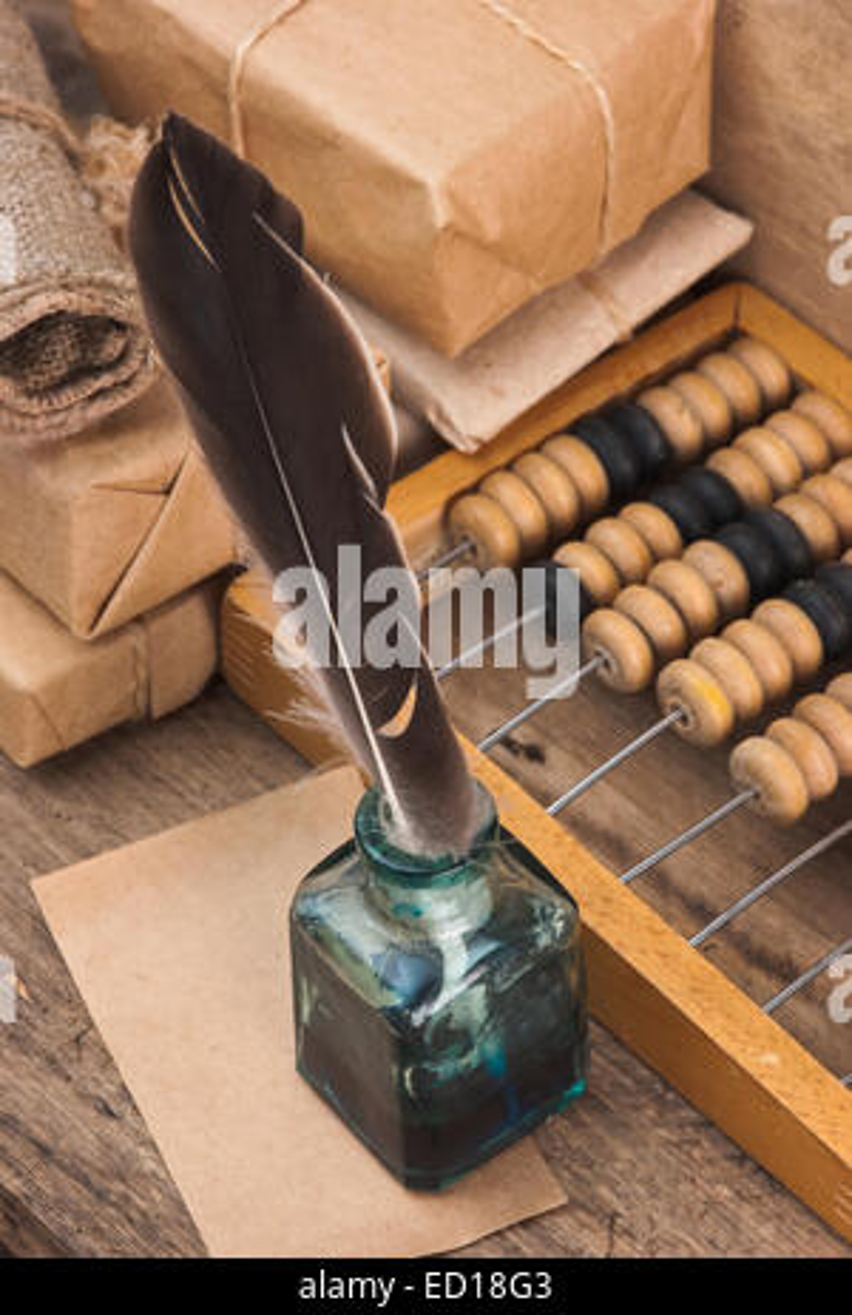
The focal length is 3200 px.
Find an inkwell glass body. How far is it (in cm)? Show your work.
Position in the image: (438, 995)
Edges: (373, 790), (467, 1171)
Span in pixels = sqrt((467 - 373)^2 + (1171 - 790)^2) = 392 px
Actual span ≈ 7.8 cm
Depth = focal length * actual span / span in pixels = 3200 * 7.8 / 392 = 63.7 cm
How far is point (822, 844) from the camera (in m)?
0.700
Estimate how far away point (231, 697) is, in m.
0.748
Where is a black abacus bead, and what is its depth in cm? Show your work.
Position in the image: (612, 455)
Edges: (586, 416), (634, 492)
Span in pixels = sqrt((634 - 586)^2 + (492 - 416)^2) = 90 px
Actual span ≈ 2.2 cm
Depth = focal length * actual span / span in pixels = 3200 * 2.2 / 90 = 78.2 cm
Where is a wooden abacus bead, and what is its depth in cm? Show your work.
Position in the image: (521, 509)
Edges: (495, 472), (543, 549)
Span in pixels = sqrt((543 - 495)^2 + (549 - 472)^2) = 91 px
Actual span ≈ 2.1 cm
Depth = focal length * actual span / span in pixels = 3200 * 2.1 / 91 = 73.8 cm
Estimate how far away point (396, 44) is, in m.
0.736
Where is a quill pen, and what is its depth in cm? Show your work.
Position in the image: (291, 441)
Edges: (171, 117), (450, 850)
Span in pixels = sqrt((450 - 171)^2 + (850 - 117)^2) = 784 px
Actual span ≈ 14.6 cm
Depth = focal length * actual span / span in pixels = 3200 * 14.6 / 784 = 59.6 cm
